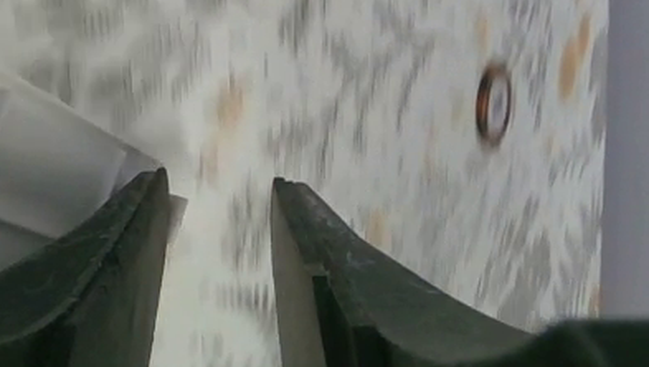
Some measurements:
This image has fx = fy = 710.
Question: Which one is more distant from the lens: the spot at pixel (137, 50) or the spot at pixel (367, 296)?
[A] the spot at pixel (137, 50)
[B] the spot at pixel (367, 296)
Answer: [A]

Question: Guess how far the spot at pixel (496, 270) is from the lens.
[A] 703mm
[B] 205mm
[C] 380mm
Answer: [C]

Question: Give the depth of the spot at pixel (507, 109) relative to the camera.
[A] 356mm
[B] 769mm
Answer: [A]

